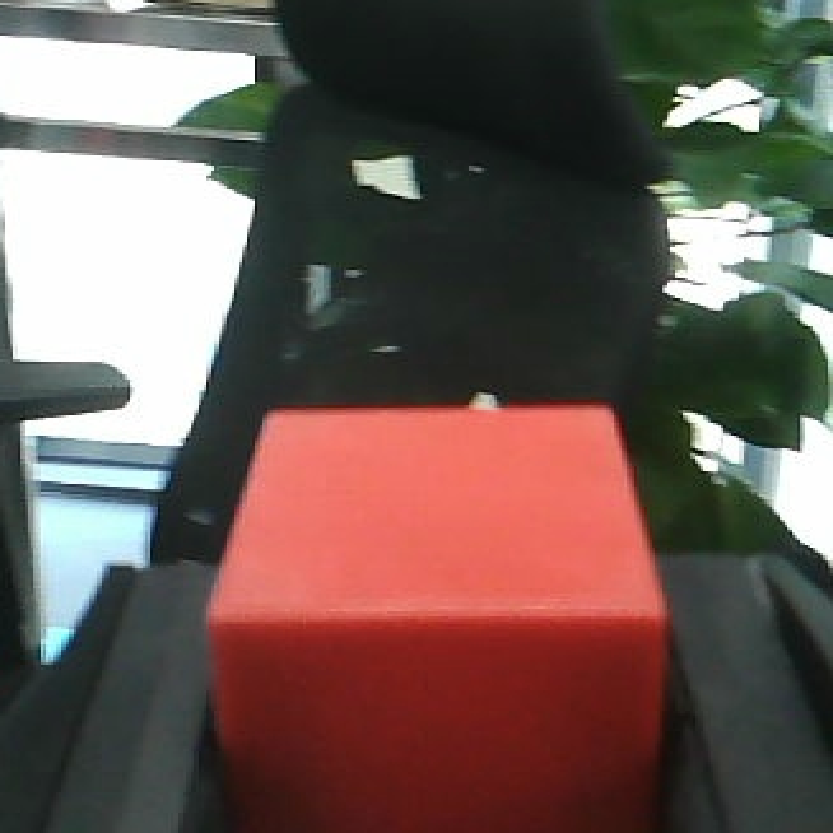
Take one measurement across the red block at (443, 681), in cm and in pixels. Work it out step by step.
Real size ≈ 3.0 cm
Edge pixels: (215, 681), (663, 681)
Apparent size = 663 − 215 = 448 px
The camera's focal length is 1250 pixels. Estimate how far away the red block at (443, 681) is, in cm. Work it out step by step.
Depth = focal length × real size / apparent size = 1250 × 3.0 / 448 = 8.4 cm
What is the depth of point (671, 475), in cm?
123.3
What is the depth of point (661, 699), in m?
0.086
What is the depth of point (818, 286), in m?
1.157
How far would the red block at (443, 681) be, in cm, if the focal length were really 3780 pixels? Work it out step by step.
Depth = focal length × real size / apparent size = 3780 × 3.0 / 448 = 25.3 cm
